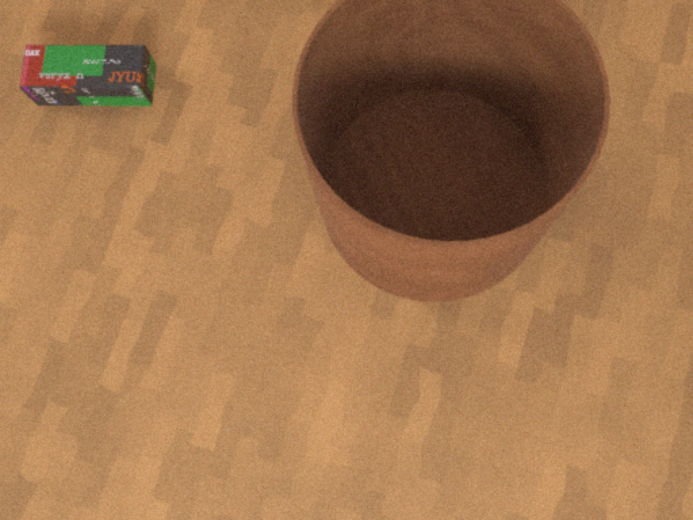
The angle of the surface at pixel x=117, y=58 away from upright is 90°.
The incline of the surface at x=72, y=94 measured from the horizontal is 89°.
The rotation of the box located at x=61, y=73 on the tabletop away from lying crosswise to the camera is 2°.
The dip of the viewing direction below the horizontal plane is 75°.
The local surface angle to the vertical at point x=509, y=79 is 1°.
